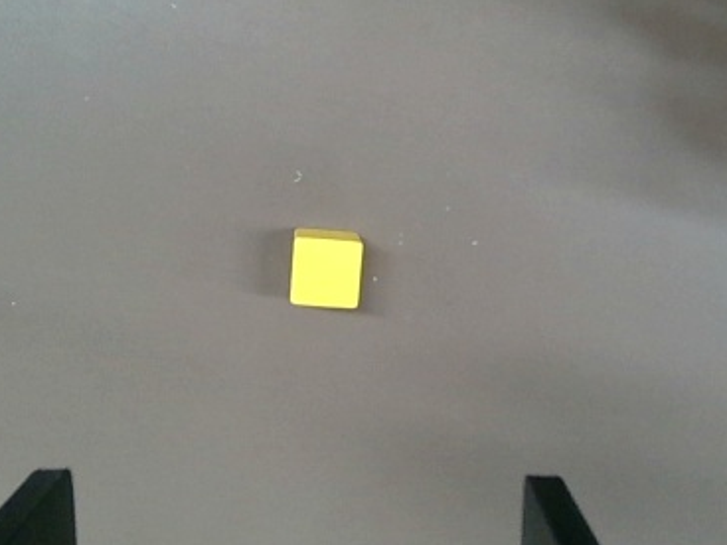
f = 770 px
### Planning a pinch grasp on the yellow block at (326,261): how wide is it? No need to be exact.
2 in

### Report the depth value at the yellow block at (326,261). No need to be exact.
22 in

